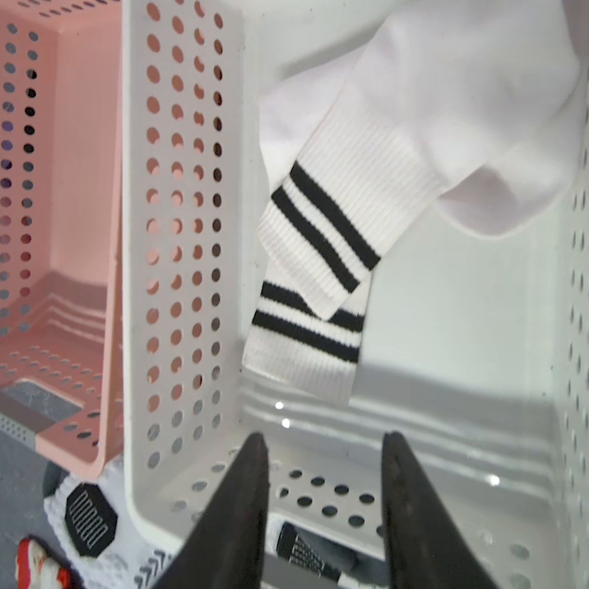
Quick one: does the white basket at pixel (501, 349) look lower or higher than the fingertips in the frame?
Higher.

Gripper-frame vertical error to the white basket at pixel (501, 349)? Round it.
0.05 m down.

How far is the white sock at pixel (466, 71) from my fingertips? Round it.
0.15 m.

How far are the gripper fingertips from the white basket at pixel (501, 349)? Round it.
0.13 m.

